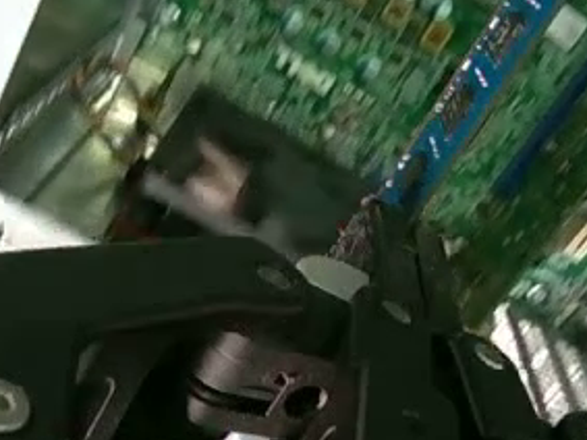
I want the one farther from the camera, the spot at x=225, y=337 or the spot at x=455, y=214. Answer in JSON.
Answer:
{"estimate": "spot at x=455, y=214"}
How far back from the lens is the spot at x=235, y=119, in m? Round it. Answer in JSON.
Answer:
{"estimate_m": 0.29}
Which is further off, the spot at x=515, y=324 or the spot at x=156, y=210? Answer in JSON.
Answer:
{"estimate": "spot at x=515, y=324"}
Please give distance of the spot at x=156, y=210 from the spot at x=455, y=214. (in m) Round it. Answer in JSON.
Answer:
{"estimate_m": 0.18}
